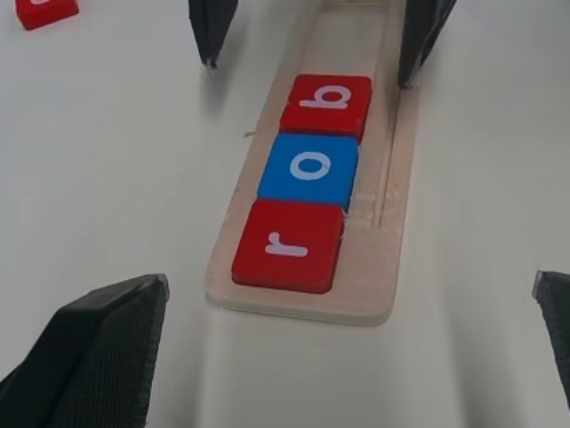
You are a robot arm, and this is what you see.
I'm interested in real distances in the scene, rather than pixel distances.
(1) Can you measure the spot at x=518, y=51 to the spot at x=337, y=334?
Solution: 0.143 meters
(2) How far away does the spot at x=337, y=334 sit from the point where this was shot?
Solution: 0.154 meters
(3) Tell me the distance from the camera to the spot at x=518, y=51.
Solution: 0.219 meters
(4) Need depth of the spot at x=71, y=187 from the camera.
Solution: 0.208 meters
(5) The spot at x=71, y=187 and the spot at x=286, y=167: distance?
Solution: 0.086 meters
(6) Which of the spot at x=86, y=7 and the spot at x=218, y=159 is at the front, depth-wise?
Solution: the spot at x=218, y=159
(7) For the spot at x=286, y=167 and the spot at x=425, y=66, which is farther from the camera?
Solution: the spot at x=425, y=66
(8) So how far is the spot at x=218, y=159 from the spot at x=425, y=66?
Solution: 0.091 meters
